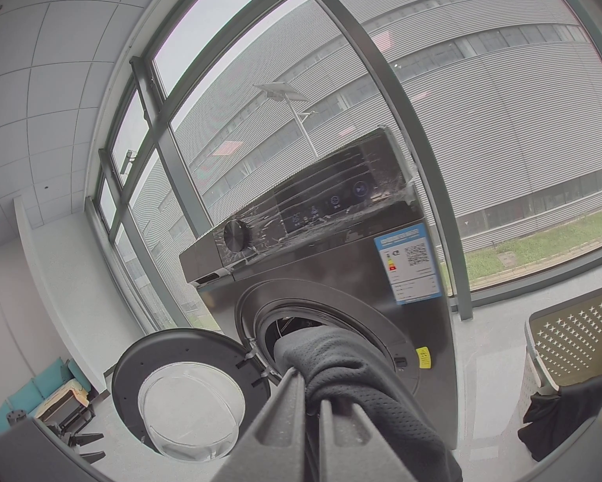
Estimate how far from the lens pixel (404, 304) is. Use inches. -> Depth: 10.2 in.
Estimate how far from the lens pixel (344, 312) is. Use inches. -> Depth: 12.7 in.
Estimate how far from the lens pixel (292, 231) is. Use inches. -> Depth: 11.7 in.
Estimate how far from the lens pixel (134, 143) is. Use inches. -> Depth: 68.3 in.
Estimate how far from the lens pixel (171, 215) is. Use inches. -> Depth: 68.1 in.
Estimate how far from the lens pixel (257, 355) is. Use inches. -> Depth: 20.1 in.
